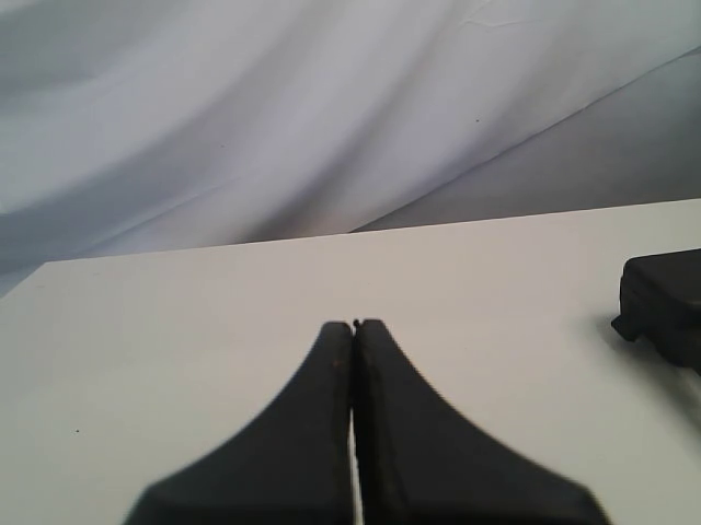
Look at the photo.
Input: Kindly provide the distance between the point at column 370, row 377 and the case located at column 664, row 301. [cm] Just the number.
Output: 38.7
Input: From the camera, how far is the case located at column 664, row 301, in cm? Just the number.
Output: 40.2
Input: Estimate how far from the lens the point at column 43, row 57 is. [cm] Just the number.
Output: 75.1
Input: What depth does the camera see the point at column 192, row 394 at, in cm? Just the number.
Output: 46.3
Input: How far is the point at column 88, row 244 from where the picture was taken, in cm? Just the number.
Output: 88.2
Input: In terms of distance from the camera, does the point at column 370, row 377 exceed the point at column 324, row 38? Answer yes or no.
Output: No
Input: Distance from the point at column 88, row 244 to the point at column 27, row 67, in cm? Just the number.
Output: 27.9
